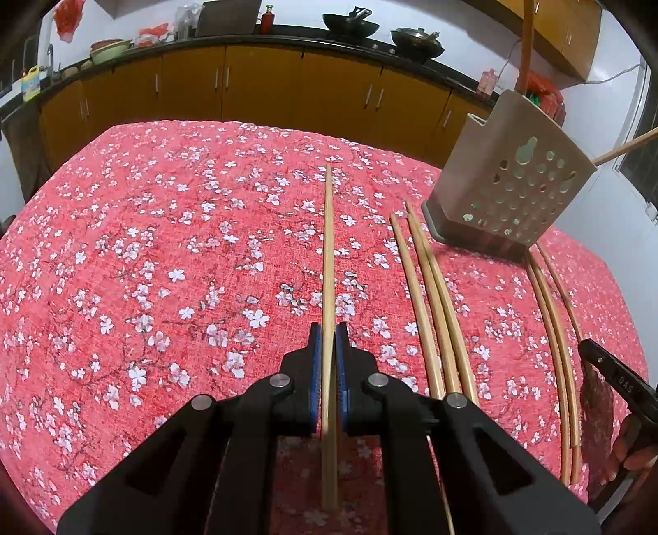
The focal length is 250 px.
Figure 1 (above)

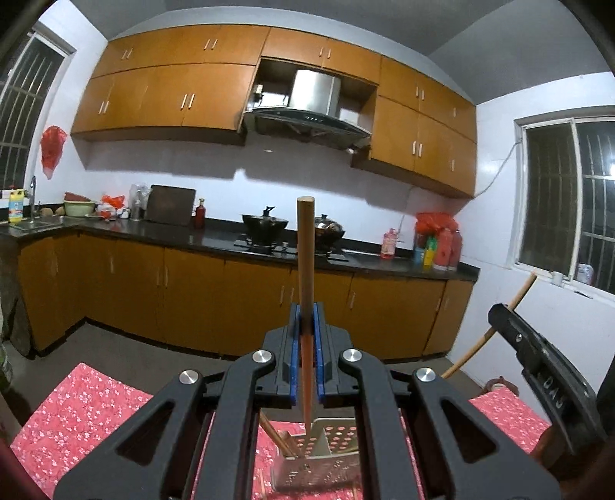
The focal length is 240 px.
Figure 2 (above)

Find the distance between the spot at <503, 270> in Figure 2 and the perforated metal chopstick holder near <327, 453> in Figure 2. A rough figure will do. 74 inches
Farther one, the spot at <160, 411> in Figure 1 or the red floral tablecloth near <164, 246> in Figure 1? the red floral tablecloth near <164, 246> in Figure 1
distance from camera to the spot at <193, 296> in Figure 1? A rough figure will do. 5 inches
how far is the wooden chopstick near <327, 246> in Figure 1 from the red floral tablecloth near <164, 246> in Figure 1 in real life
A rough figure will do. 4 inches
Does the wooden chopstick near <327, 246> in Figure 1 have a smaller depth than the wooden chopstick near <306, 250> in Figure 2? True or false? false
